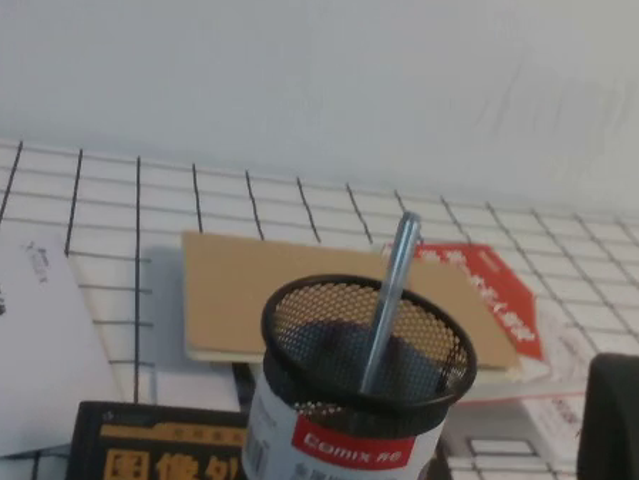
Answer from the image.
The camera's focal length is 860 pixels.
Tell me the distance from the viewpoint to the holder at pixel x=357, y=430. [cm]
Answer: 32.6 centimeters
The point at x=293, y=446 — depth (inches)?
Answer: 13.4 inches
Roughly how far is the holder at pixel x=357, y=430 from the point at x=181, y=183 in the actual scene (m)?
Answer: 0.449 meters
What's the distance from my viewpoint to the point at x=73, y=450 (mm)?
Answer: 402 millimeters
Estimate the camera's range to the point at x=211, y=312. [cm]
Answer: 52.7 centimeters
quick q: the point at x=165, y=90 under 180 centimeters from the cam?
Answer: yes
